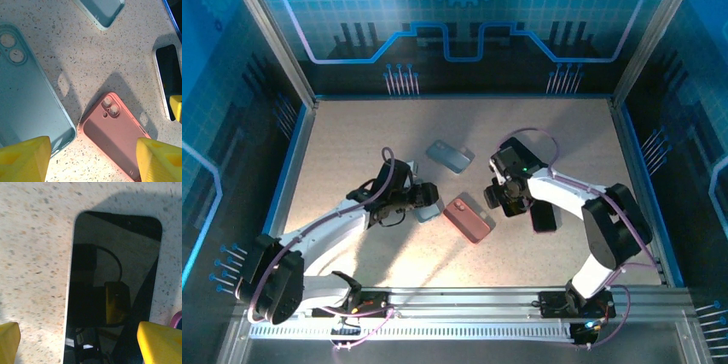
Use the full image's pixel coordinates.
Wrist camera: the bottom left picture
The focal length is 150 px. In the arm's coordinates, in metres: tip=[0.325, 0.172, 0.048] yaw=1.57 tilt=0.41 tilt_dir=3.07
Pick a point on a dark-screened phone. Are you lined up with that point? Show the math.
Dark-screened phone: pixel (113, 269)
Going straight down, the gripper lands at: (77, 311)
Gap right in the image ≈ 0.032 m
Gap up in the image ≈ 0.036 m
Image right, in the arm's axes = (cos(yaw), sin(yaw)) = (cos(1.57), sin(1.57)) = (0.001, 1.000)
Image up, in the arm's axes = (-sin(yaw), cos(yaw)) = (-1.000, 0.001)
Move = gap right × image right + gap up × image up = 0.032 × (0.001, 1.000) + 0.036 × (-1.000, 0.001) = (-0.036, 0.032) m
Target = tip + move = (0.325, 0.172) + (-0.036, 0.032) = (0.289, 0.204) m
Length of the move = √((-0.036)² + 0.032²) = 0.048 m
Lined up (within 0.02 m)? 0.048 ≥ 0.02, so no
